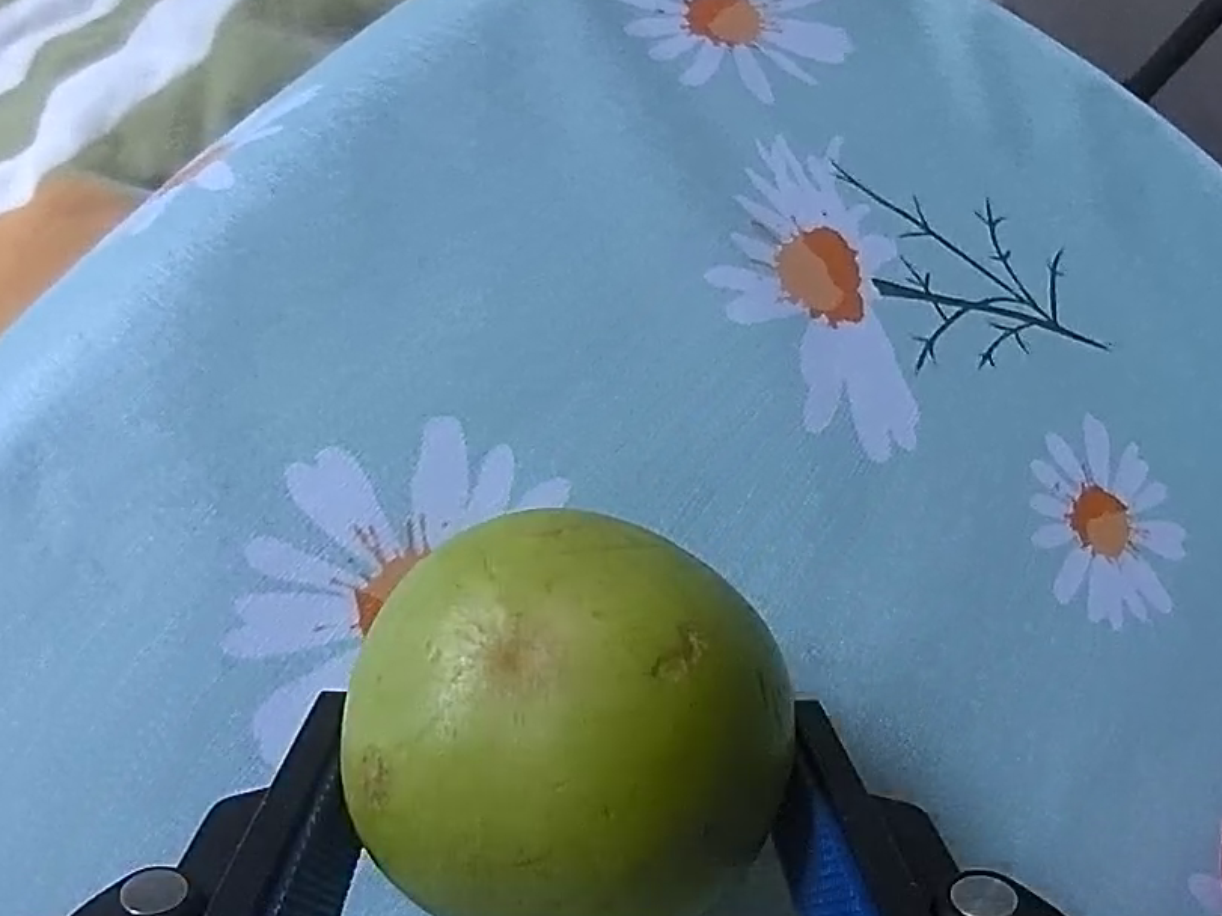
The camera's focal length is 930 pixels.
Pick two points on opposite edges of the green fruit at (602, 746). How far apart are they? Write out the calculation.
True size ≈ 4.8 cm
Edge pixels: (359, 655), (774, 811)
Apparent size = √((774 − 359)² + (811 − 655)²) = 443 px
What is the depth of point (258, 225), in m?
0.17
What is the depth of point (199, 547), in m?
0.14
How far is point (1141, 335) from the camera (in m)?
0.18
